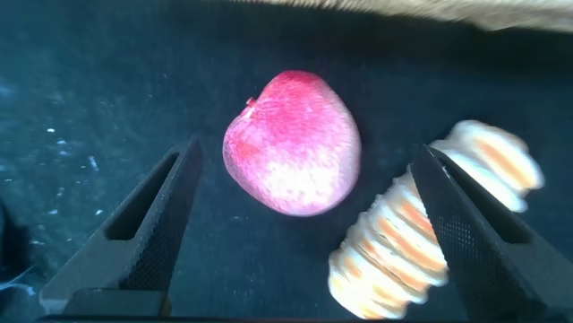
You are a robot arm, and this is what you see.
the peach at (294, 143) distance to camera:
12cm.
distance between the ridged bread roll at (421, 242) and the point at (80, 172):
23cm.
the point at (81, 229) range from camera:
22cm.
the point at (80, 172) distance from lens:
20cm.
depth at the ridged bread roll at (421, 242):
16cm.
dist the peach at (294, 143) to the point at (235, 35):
8cm.
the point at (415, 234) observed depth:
16cm.
